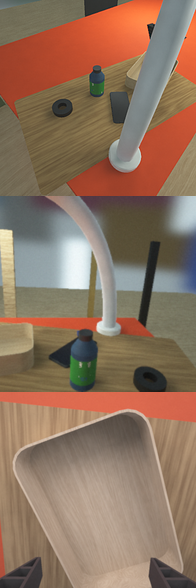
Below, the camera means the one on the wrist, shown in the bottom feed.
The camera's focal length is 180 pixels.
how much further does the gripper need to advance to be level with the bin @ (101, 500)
Looks like 13.8 centimetres.
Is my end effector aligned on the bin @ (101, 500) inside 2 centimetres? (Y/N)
Y
